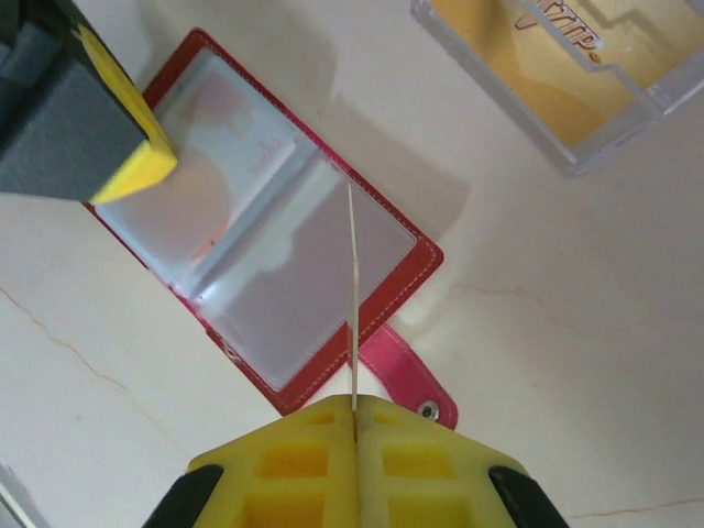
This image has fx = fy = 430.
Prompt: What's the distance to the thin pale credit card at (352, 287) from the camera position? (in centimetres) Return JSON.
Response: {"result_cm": 19.0}

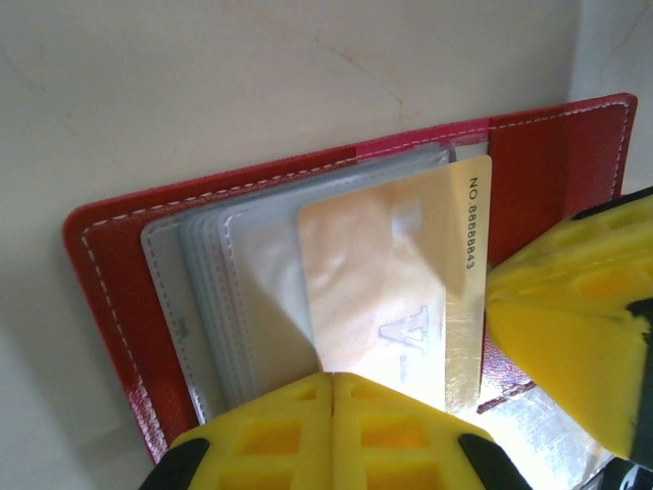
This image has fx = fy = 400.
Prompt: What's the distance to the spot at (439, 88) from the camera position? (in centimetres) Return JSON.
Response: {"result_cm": 10.0}

